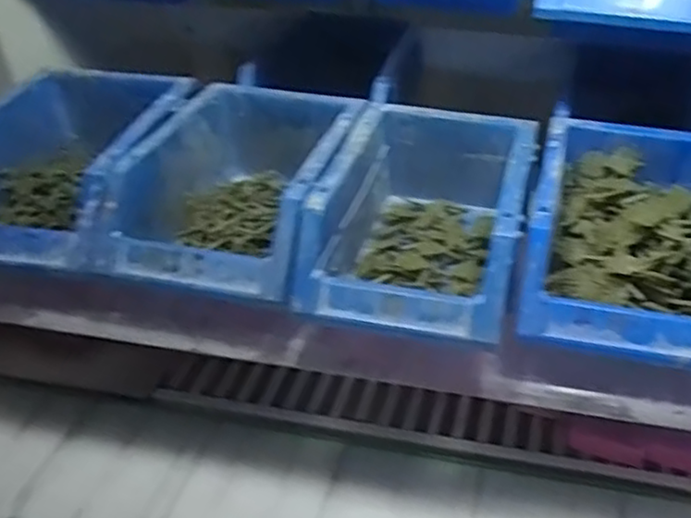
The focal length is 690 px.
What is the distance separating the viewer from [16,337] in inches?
24.83

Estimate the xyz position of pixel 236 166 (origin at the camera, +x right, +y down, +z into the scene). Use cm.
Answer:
(-8.4, -7.6, 58.2)

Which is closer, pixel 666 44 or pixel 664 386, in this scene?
pixel 664 386

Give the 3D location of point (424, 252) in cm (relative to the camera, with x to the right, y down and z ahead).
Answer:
(5.4, -0.4, 46.0)

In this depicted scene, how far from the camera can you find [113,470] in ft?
1.604

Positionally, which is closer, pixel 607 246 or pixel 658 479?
pixel 607 246

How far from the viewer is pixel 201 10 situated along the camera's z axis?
70.3 cm

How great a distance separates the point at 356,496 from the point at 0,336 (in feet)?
1.144

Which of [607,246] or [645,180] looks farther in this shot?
[645,180]

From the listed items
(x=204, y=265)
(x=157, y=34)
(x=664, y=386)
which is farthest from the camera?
(x=157, y=34)

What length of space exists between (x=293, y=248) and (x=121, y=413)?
21.9 cm

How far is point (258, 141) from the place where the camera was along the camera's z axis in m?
0.579

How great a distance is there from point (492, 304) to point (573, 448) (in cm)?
16.9

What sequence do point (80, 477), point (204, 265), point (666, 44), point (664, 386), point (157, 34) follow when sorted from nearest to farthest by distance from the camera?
point (664, 386) → point (204, 265) → point (80, 477) → point (666, 44) → point (157, 34)

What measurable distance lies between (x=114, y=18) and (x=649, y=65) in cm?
47.4

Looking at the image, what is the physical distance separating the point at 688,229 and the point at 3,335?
21.53 inches

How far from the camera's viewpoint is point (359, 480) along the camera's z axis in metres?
0.465

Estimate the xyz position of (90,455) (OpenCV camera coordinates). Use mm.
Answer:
(-167, 132, 501)

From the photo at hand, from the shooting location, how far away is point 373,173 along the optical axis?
0.489 metres

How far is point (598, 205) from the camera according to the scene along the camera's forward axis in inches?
16.57

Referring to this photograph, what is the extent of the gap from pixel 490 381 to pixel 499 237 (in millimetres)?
87

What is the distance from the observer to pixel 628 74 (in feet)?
1.834

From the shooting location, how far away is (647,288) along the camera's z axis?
0.376 meters
